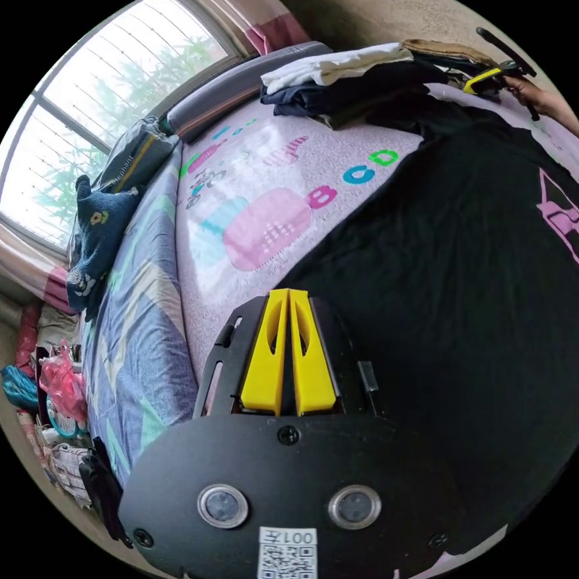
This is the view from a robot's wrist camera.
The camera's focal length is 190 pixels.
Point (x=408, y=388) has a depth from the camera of 13.5 centimeters.
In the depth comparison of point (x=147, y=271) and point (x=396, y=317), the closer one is point (x=396, y=317).
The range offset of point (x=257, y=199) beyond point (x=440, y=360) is 18.5 centimeters.
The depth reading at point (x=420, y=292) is 15.6 centimeters.
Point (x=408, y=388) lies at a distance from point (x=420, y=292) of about 9.5 centimeters.
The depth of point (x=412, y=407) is 12.7 centimeters.
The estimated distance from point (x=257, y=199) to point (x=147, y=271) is 26.8 centimeters.
